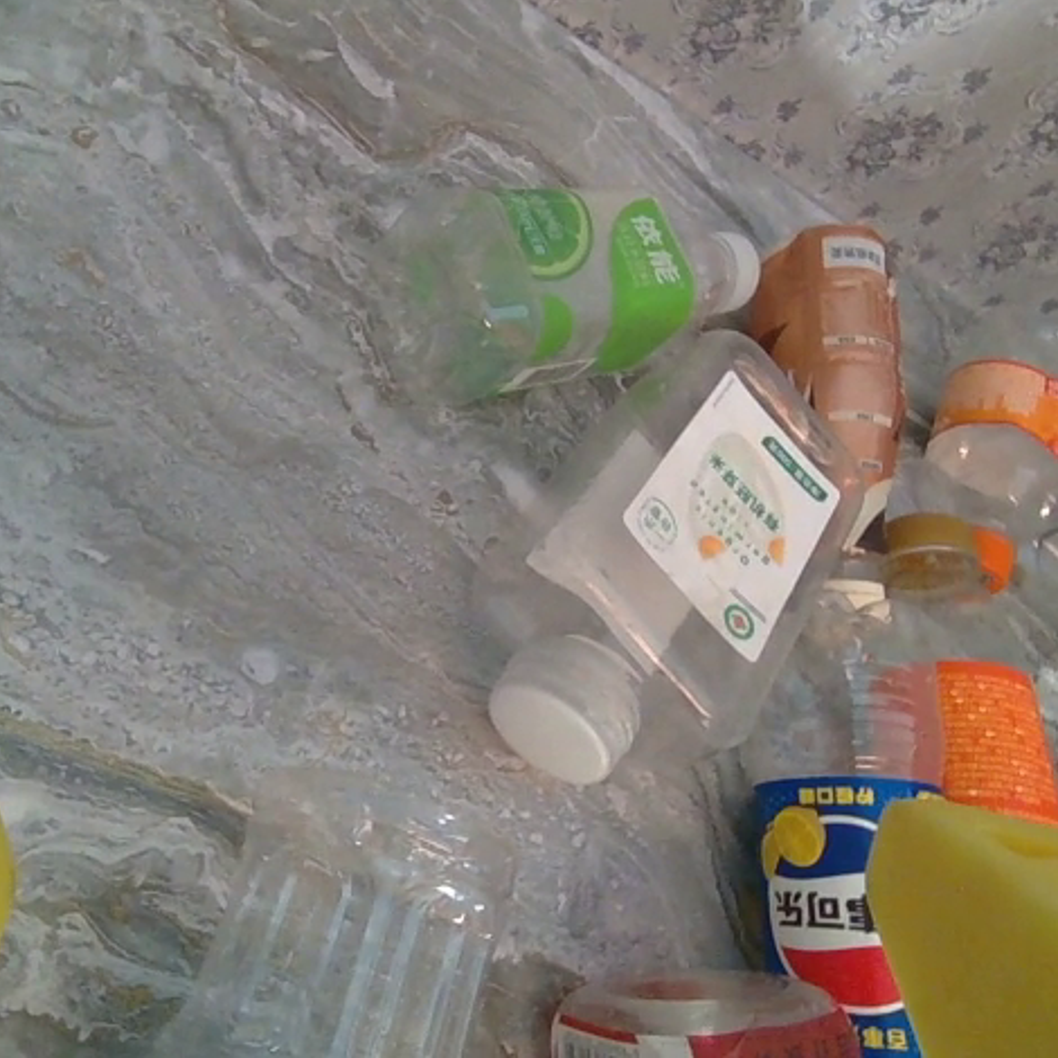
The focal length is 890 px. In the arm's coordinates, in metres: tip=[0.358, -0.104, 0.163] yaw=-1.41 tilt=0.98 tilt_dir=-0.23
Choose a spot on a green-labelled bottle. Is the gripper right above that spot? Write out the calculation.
Green-labelled bottle: pixel (561, 293)
Where the gripper would land: (132, 889)
Gap right in the image: about 0.091 m
Gap up in the image: about 0.169 m
Image right, in the arm's axes = (cos(yaw), sin(yaw)) = (cos(-1.41), sin(-1.41)) = (0.160, -0.987)
Image up, in the arm's axes = (-sin(yaw), cos(yaw)) = (0.987, 0.160)
Move = gap right * image right + gap up * image up = 0.091 * (0.160, -0.987) + 0.169 * (0.987, 0.160) = (0.181, -0.063) m
Goal = tip + move = (0.358, -0.104) + (0.181, -0.063) = (0.539, -0.167) m
Length of the move = sqrt(0.181^2 + (-0.063)^2) = 0.192 m
Lined up (within 0.02 m)? 0.192 >= 0.02, so no
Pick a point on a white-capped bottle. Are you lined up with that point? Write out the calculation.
White-capped bottle: pixel (685, 552)
Where the gripper would land: (132, 889)
Gap right in the image: about 0.137 m
Gap up in the image: about 0.095 m
Image right, in the arm's axes = (cos(yaw), sin(yaw)) = (cos(-1.41), sin(-1.41)) = (0.160, -0.987)
Image up, in the arm's axes = (-sin(yaw), cos(yaw)) = (0.987, 0.160)
Move = gap right * image right + gap up * image up = 0.137 * (0.160, -0.987) + 0.095 * (0.987, 0.160) = (0.116, -0.120) m
Goal = tip + move = (0.358, -0.104) + (0.116, -0.120) = (0.474, -0.224) m
Length of the move = sqrt(0.116^2 + (-0.120)^2) = 0.167 m
Lined up (within 0.02 m)? 0.167 >= 0.02, so no
